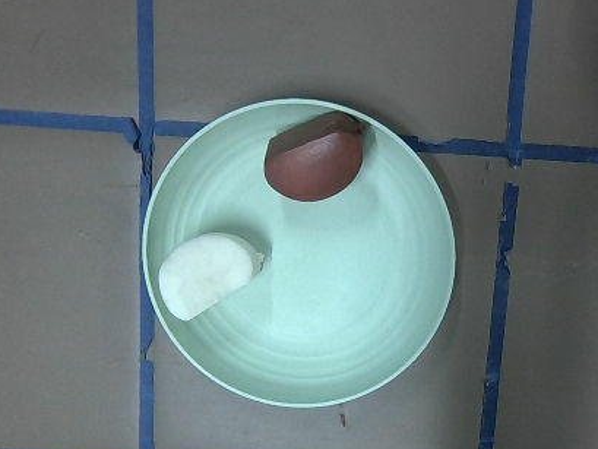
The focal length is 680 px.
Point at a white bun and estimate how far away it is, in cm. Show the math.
Position in the image: (208, 275)
Edges: (161, 298), (248, 242)
Apparent size = sqrt((248 - 161)^2 + (298 - 242)^2) = 103 px
Physical size ≈ 6.2 cm
Distance = focal length * physical size / apparent size = 680 * 6.2 / 103 = 40.9 cm
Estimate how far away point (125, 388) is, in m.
0.47
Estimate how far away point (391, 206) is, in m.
0.44
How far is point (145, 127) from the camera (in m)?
0.44
